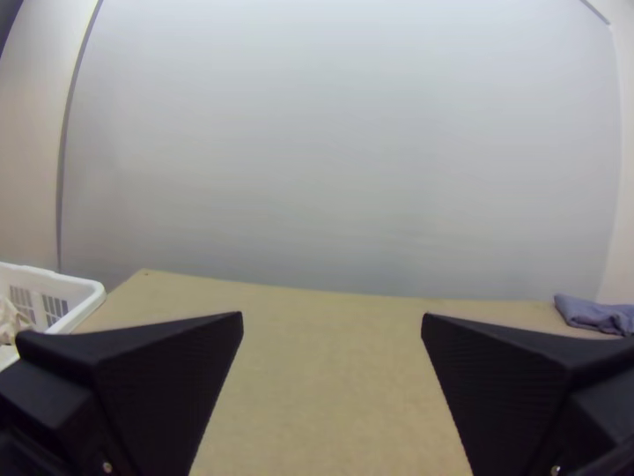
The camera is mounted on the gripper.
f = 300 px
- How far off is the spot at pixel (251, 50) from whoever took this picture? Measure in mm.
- Along the camera's viewing axis, the spot at pixel (251, 50) is 578 mm out.
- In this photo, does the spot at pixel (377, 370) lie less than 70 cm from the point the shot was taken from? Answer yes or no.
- yes
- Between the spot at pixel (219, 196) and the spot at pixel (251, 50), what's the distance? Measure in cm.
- Straight-line distance, the spot at pixel (219, 196) to the spot at pixel (251, 50): 34.0 cm.
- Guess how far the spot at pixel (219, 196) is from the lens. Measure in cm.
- From the lens, the spot at pixel (219, 196) is about 65.0 cm away.
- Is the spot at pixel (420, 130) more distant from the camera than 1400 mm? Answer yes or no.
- no
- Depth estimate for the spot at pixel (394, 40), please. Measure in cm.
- From the viewpoint of this photo, the spot at pixel (394, 40) is 59.0 cm away.
